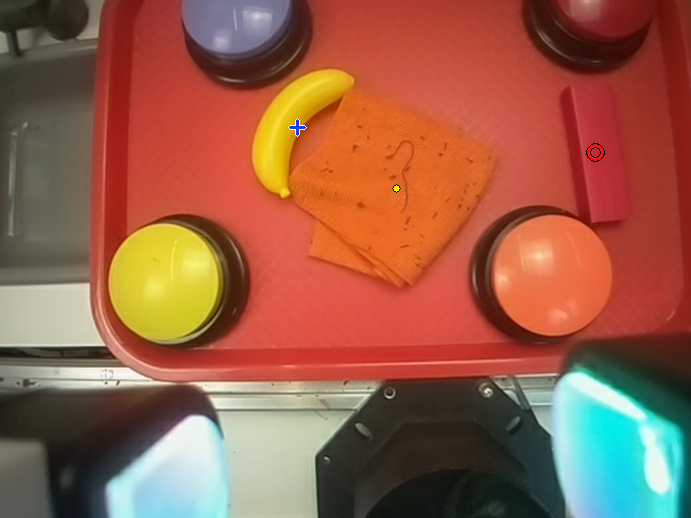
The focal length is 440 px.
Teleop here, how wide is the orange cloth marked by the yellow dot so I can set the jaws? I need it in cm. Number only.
11.0

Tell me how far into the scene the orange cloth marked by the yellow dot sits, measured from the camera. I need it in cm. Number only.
27.4

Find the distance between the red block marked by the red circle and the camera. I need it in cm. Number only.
28.4

